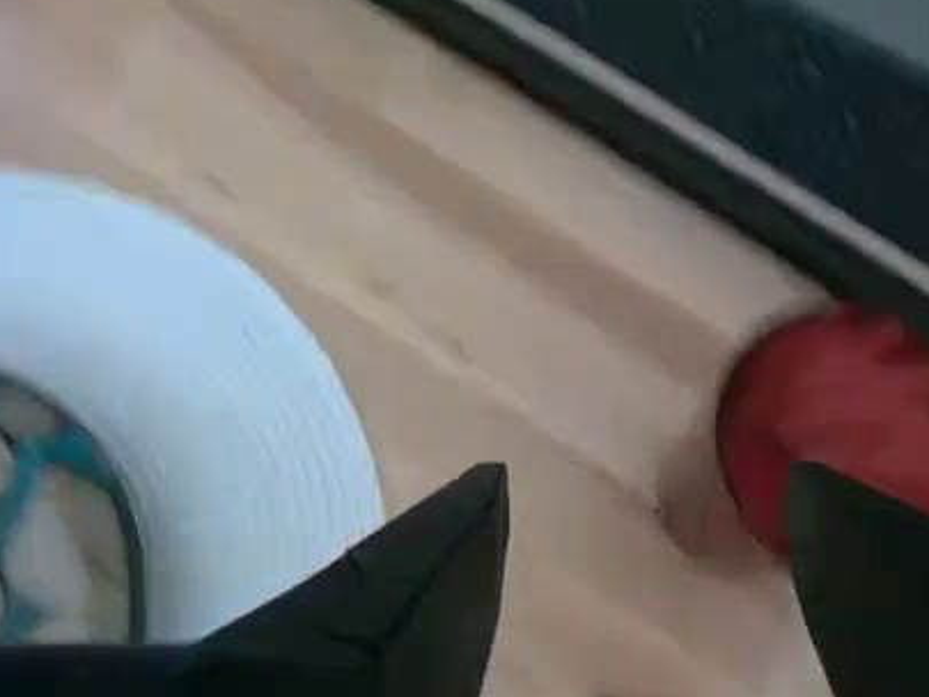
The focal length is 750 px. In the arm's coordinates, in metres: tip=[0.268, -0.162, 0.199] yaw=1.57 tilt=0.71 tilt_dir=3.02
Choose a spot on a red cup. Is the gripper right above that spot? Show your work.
Red cup: pixel (859, 427)
Spot straight below the gripper: (541, 581)
Gap right in the picture ≈ 0.088 m
Gap up in the picture ≈ 0.040 m
Picture right, in the arm's axes = (cos(yaw), sin(yaw)) = (cos(1.57), sin(1.57)) = (0.001, 1.000)
Picture up, in the arm's axes = (-sin(yaw), cos(yaw)) = (-1.000, 0.001)
Move = gap right × picture right + gap up × picture up = 0.088 × (0.001, 1.000) + 0.040 × (-1.000, 0.001) = (-0.040, 0.088) m
New position = tip + move = (0.268, -0.162) + (-0.040, 0.088) = (0.228, -0.074) m
Distance to move = √((-0.040)² + 0.088²) = 0.097 m
Lined up (within 0.02 m)? 0.097 ≥ 0.02, so no
